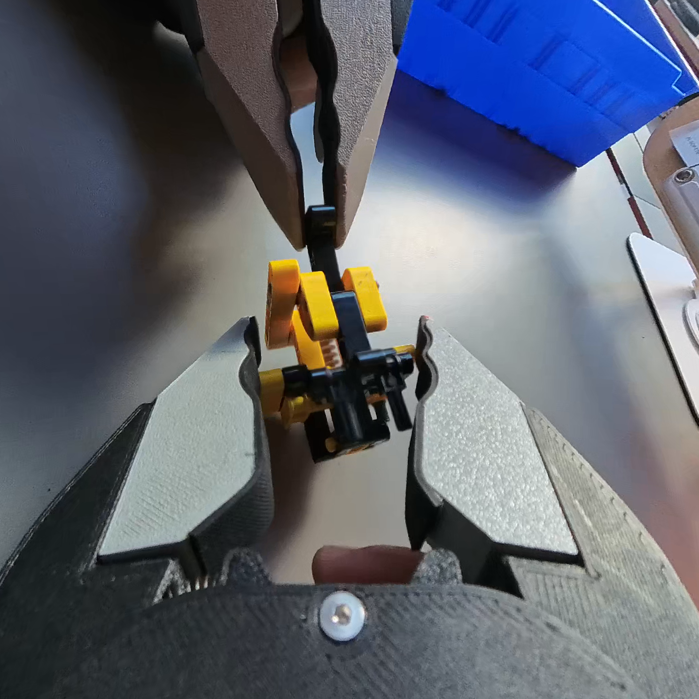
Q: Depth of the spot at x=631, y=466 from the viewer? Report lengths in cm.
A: around 25.4 centimetres
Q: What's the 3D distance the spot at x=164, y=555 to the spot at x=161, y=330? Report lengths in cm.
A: around 11.1 centimetres
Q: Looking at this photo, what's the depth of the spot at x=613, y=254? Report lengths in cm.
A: around 37.4 centimetres
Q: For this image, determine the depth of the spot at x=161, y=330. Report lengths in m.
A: around 0.151 metres
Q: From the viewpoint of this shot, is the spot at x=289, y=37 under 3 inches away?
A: no
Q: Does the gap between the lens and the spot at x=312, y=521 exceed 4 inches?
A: yes
